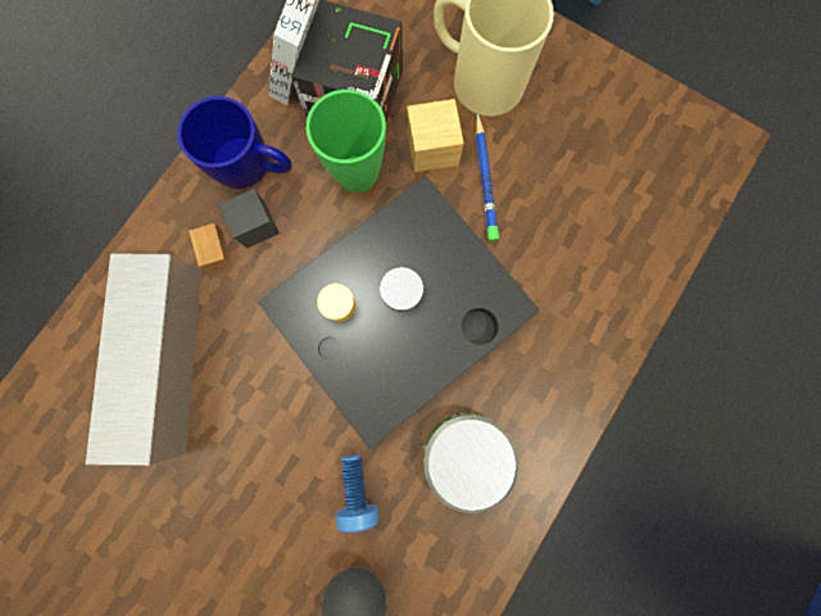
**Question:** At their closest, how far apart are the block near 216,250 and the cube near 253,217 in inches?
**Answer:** 0.6 inches

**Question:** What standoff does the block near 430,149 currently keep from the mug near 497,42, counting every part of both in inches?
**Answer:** 1.1 inches

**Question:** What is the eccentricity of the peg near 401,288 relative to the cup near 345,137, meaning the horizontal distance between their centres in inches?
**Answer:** 5.5 inches

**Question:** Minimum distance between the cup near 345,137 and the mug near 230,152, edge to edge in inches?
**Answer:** 1.3 inches

